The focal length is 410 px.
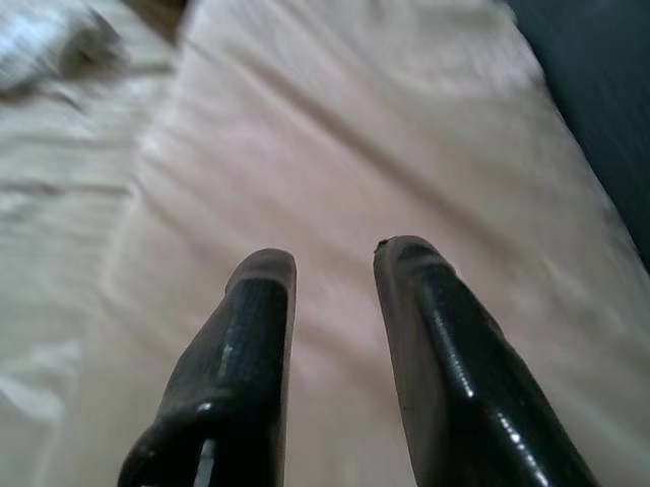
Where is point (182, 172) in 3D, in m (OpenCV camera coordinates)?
(-0.076, -0.036, 0.211)

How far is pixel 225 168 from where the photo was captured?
21.1 cm

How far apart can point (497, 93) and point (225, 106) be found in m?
0.177

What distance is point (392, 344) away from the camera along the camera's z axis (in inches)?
3.40

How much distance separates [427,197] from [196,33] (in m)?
0.207

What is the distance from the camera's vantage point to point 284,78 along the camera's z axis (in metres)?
0.252

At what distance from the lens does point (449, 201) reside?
21.4cm

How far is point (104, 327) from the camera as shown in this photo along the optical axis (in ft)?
0.561

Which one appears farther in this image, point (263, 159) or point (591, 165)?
point (591, 165)

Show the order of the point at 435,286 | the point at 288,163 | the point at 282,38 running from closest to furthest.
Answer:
the point at 435,286 < the point at 288,163 < the point at 282,38

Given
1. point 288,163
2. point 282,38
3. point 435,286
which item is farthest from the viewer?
point 282,38

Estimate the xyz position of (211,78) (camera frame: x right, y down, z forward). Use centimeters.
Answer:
(-7.3, -10.3, 25.2)

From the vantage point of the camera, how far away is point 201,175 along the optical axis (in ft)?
0.685

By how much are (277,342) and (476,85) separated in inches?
9.90

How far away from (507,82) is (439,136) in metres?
0.088

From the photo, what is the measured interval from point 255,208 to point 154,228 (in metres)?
0.049

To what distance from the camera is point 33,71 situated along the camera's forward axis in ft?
1.395

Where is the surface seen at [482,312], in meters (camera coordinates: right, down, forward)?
(0.027, 0.012, 0.068)

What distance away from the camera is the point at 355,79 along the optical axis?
255mm

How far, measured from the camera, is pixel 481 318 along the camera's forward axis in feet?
0.218

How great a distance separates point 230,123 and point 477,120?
15.0cm

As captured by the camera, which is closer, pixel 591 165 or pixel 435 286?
pixel 435 286
